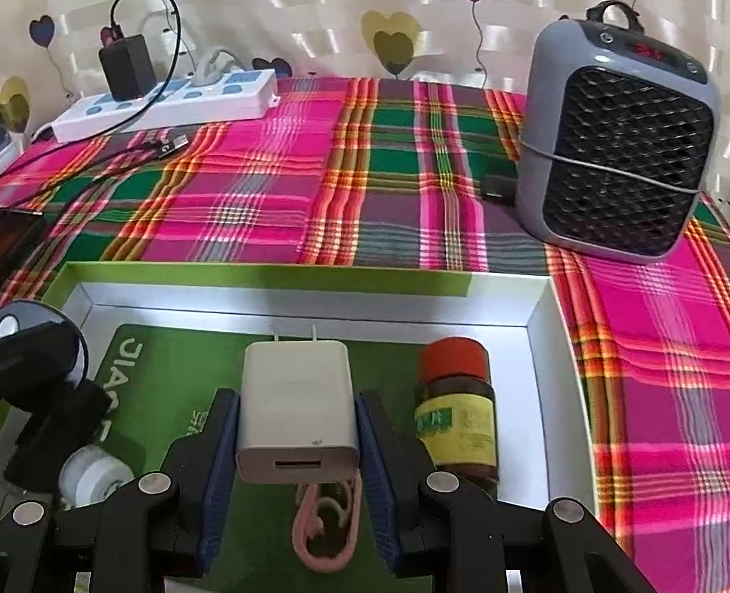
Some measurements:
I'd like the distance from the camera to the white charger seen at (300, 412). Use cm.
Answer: 11 cm.
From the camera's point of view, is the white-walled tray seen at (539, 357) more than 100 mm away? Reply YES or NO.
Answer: YES.
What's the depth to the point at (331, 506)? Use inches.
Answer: 5 in.
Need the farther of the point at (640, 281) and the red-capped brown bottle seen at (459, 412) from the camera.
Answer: The point at (640, 281).
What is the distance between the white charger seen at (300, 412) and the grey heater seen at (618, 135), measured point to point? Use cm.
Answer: 19 cm.
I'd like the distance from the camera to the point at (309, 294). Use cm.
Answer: 19 cm.
